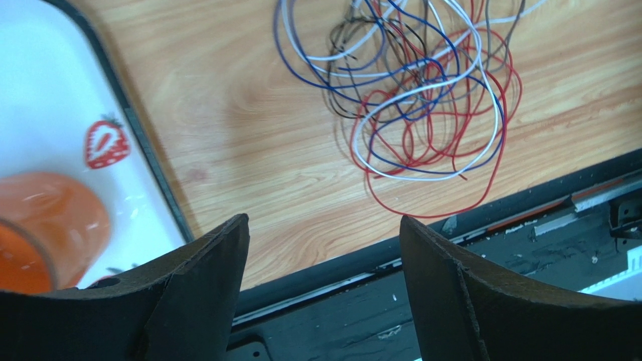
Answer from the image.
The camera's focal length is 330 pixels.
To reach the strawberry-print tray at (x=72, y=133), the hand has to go left.
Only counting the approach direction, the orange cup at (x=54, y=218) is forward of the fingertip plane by 24 mm.
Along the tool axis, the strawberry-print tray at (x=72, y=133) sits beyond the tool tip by 94 mm.
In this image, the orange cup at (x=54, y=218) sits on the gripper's left.
